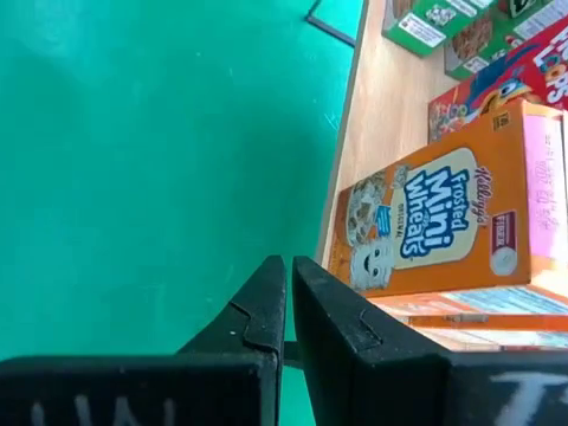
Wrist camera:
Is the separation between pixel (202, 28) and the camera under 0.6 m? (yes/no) yes
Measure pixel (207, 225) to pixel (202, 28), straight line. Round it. 22 cm
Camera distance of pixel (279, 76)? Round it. 44 cm
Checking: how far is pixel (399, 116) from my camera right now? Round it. 30 cm
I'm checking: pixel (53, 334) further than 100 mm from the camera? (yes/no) yes
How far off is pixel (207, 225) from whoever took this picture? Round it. 36 cm
